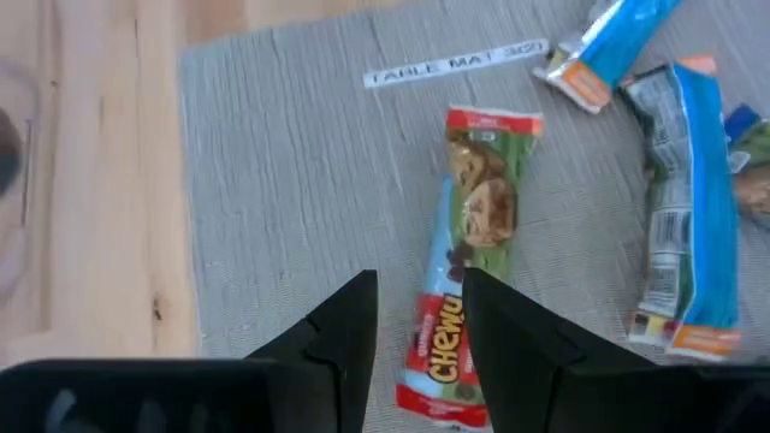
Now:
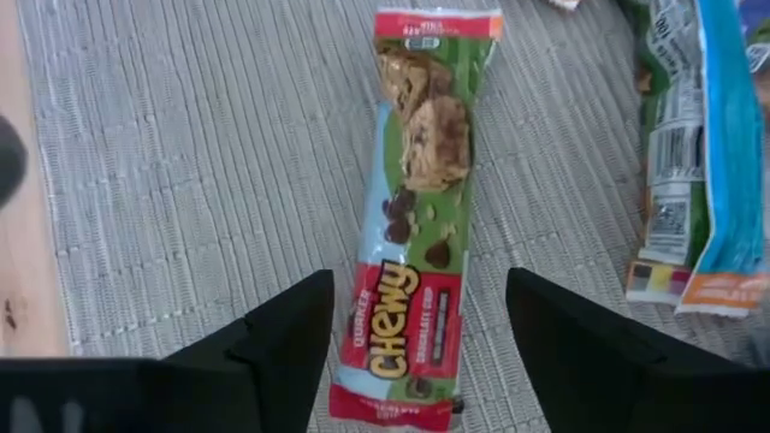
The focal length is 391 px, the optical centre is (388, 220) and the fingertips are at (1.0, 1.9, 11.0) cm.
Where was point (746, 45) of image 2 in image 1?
[729, 152]
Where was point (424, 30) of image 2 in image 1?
[483, 125]
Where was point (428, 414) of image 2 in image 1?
[470, 413]
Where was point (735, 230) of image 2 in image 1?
[714, 294]
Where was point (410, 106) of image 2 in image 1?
[471, 182]
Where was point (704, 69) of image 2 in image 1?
[692, 171]
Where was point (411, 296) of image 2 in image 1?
[464, 322]
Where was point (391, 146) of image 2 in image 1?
[454, 210]
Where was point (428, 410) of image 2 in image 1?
[470, 410]
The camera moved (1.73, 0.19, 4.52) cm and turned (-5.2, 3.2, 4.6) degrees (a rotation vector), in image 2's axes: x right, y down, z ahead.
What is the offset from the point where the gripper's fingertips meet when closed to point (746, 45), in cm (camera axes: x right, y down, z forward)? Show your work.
Match in image 1: (729, 152)
Lens distortion: small
Corrected for the turn = (729, 152) rotated by (5.2, -3.2, -4.6) degrees = (692, 93)
Shift in x = 692 − 746 = -54 px
Pixels from centre = 692 − 388 = 304 px
Depth = (focal length × move right − pixels from centre × move ahead) / shift = (391 × 1.73 − 304 × 4.52) / (-54) = (676.43 − 1374.08) / (-54) = -697.65 / (-54) = 12.9 cm
Right of the camera ≈ 12.0 cm
Down from the camera ≈ -5.8 cm
From the fingertips = (right, down, depth) − fingertips = (12.0, -5.8, 12.9) − (1.0, 1.9, 11.0) = (11.0, -7.7, 1.9) cm
Is that point where the fingertips would close? no
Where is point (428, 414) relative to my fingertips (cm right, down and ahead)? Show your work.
Match in image 1: (470, 413)
Lens distortion: small
Corrected for the turn = (470, 413) rotated by (5.2, -3.2, -4.6) degrees = (458, 363)
Shift in y = 363 − 414 = -51 px
Pixels from centre = 363 − 220 = 143 px
Depth = (focal length × move down − pixels from centre × move ahead) / shift = (391 × 0.19 − 143 × 4.52) / (-51) = (74.29 − 646.36) / (-51) = -572.07 / (-51) = 11.2 cm
Right of the camera = (x − centre x) × depth / focal length = (428 − 388) × 11.2 / 391 = 1.1 cm
Down from the camera = (y − centre y) × depth / focal length = (414 − 220) × 11.2 / 391 = 5.6 cm
From the fingertips = (right, down, depth) − fingertips = (1.1, 5.6, 11.2) − (1.0, 1.9, 11.0) = (0.1, 3.7, 0.2) cm
Is that point where the fingertips would close? no
